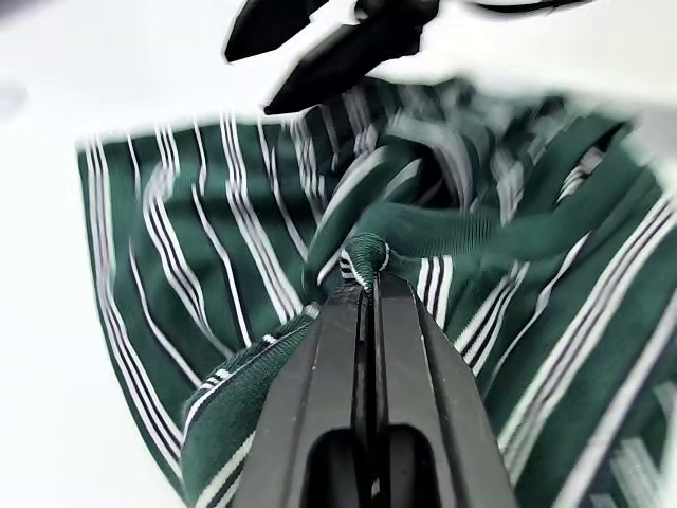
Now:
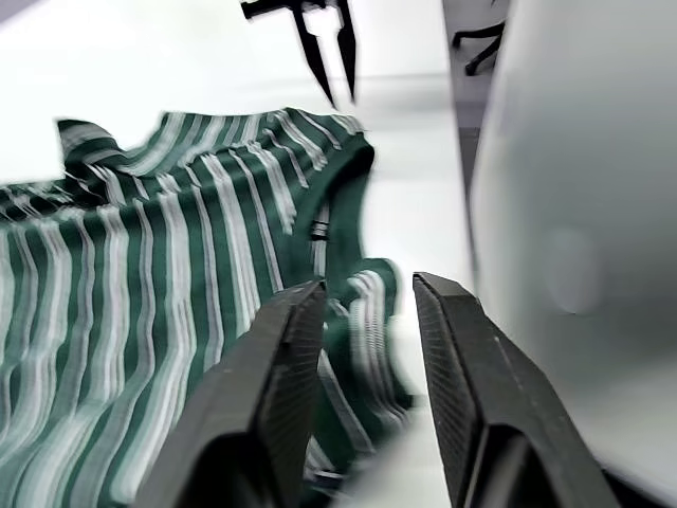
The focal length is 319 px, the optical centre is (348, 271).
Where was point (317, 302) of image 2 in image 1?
on the gripper
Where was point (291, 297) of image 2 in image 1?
on the gripper
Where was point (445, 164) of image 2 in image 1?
out of view
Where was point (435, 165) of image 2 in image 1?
out of view
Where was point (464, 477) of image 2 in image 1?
on the gripper
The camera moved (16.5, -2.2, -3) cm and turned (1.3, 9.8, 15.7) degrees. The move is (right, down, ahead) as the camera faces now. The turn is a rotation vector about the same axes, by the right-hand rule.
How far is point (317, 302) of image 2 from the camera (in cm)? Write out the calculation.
Match in image 1: it moves with the camera, so can't triangulate
Estimated depth ≈ 8.6 cm
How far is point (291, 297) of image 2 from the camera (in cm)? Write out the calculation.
Match in image 1: it moves with the camera, so can't triangulate
Estimated depth ≈ 7.9 cm
